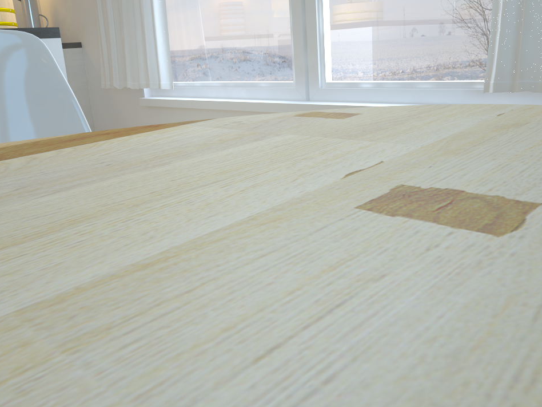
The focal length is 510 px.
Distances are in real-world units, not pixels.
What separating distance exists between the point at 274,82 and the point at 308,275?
256 cm

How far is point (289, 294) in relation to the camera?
0.71ft

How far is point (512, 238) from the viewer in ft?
0.84

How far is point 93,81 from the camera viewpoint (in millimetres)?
3802

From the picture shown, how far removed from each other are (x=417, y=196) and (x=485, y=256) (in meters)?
0.10

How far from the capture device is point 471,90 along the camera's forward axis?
6.52ft

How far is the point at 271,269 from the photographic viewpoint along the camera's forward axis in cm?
24

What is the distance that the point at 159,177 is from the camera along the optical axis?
1.40 ft

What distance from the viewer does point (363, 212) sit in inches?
12.2

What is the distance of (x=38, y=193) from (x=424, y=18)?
200 centimetres

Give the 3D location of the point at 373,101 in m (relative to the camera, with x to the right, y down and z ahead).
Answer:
(0.47, -0.47, 2.30)

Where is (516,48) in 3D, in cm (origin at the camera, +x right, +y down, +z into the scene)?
(84, -53, 171)

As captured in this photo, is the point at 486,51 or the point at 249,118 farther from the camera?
the point at 486,51

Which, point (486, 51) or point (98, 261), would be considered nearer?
point (98, 261)

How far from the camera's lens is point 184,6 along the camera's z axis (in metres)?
3.03

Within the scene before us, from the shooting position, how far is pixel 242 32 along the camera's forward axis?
2767mm

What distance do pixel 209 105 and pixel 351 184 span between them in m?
2.62

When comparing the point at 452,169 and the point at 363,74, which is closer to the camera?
the point at 452,169

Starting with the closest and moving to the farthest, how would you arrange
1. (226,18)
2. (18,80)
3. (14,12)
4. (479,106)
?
(479,106)
(18,80)
(14,12)
(226,18)

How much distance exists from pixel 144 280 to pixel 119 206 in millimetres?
131

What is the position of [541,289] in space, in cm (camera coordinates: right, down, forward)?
(11, 3, 21)

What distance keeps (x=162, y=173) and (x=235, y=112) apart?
245 cm

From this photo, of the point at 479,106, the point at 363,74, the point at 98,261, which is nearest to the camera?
the point at 98,261
